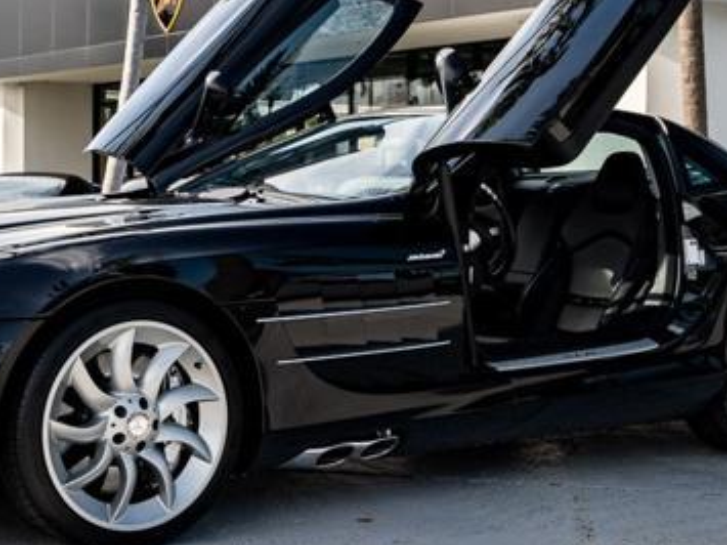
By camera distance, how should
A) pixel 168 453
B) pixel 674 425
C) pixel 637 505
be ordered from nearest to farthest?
pixel 168 453 → pixel 637 505 → pixel 674 425

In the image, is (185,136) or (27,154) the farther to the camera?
(27,154)

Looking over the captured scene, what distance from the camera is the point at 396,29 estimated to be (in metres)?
5.12

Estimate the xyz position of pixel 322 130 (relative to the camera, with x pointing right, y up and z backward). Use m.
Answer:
(-0.16, 0.56, -5.33)

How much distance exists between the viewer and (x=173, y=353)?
3915 millimetres

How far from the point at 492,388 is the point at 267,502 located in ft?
2.80

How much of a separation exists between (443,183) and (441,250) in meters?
0.23

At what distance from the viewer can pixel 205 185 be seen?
4.88 meters

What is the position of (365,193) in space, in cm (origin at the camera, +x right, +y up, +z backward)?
(1, 27, -468)

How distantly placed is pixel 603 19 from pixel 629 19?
0.32ft

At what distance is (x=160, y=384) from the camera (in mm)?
3906

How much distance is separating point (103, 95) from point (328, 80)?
2797cm

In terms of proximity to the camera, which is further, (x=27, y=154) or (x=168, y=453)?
(x=27, y=154)

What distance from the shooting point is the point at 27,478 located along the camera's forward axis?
3685mm

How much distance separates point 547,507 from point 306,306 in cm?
119

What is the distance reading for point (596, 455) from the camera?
5.58m

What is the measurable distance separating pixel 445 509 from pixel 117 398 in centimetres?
130

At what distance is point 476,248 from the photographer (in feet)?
17.2

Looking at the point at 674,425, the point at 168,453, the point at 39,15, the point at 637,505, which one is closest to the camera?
the point at 168,453

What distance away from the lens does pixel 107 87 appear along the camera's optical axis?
1268 inches

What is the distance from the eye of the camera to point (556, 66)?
4.53 meters

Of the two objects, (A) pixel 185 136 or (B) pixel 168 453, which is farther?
(A) pixel 185 136

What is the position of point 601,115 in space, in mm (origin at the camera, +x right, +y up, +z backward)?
(791, 524, -4583)
